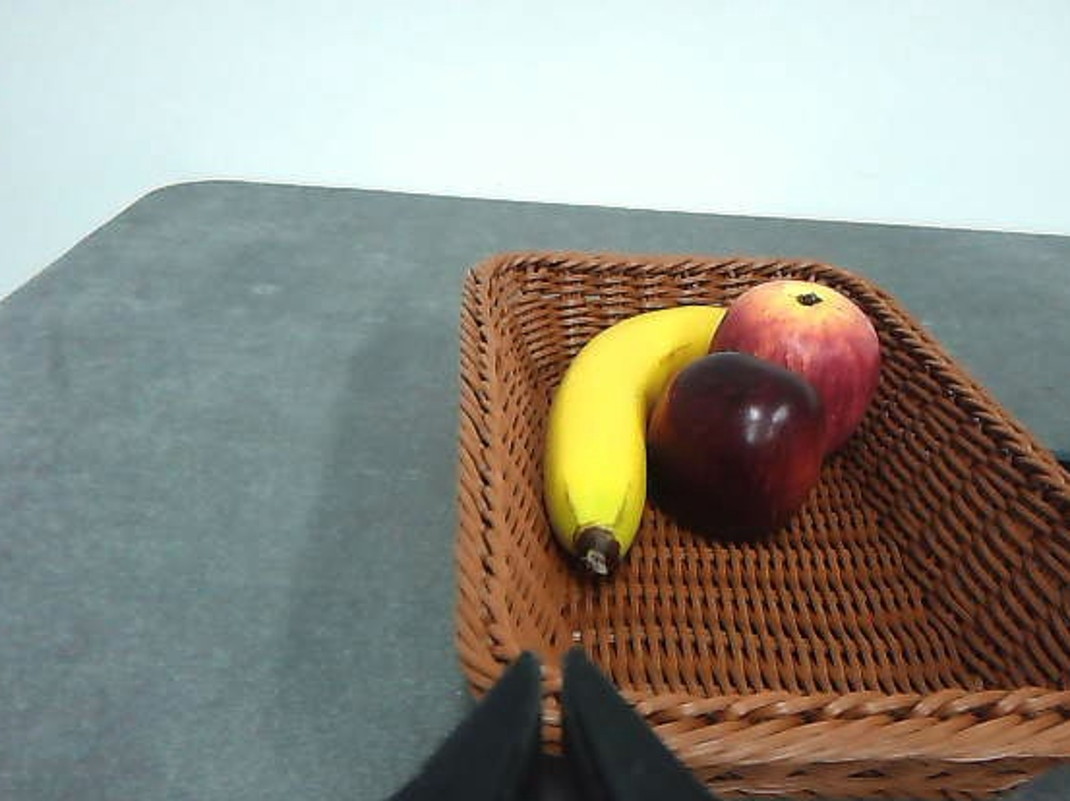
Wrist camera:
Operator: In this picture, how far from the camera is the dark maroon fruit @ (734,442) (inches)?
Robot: about 11.8 in
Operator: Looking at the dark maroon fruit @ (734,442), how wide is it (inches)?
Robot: about 2.4 in
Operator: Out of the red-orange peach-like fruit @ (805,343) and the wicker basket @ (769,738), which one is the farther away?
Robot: the red-orange peach-like fruit
